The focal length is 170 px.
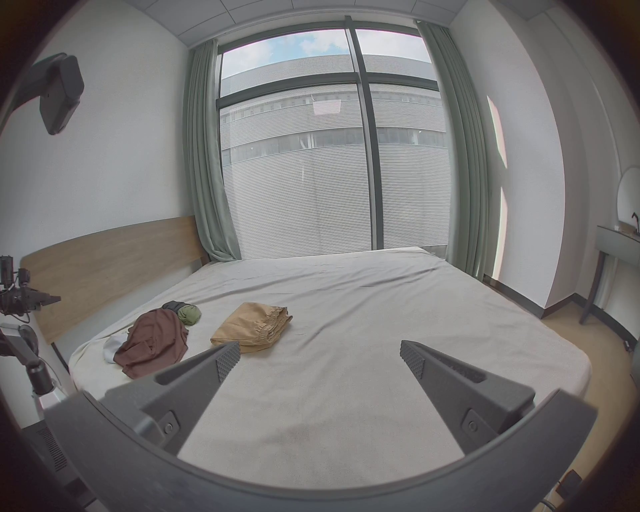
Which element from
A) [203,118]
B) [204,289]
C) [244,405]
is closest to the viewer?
[244,405]

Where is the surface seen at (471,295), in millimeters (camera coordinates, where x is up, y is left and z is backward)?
(-170, -665, -595)

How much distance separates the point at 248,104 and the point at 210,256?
60.84 inches

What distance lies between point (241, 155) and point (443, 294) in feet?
6.13

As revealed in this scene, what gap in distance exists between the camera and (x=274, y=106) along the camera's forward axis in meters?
1.28

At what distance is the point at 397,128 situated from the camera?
1207 mm

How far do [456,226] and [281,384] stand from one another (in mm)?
1673

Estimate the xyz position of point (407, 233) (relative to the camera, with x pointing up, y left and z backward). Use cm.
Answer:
(20.1, -78.5, -142.5)

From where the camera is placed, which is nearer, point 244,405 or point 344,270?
point 244,405

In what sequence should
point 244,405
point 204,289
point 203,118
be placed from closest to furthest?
point 244,405 < point 204,289 < point 203,118

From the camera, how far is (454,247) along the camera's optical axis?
4.247ft

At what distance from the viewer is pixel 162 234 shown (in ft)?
3.31

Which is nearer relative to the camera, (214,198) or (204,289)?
(204,289)

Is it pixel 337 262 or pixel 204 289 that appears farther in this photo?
pixel 337 262

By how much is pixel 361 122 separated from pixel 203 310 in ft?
6.01

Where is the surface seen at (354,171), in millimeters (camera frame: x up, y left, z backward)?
(752, -309, -1422)

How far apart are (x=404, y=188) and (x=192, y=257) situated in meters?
1.93

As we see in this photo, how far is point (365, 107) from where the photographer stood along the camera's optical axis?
3.800ft

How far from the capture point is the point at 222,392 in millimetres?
330

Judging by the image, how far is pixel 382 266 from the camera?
42.17 inches

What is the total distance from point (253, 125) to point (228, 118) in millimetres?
315

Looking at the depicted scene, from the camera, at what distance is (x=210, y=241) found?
1.40m

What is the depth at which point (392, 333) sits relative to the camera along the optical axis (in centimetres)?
48.8
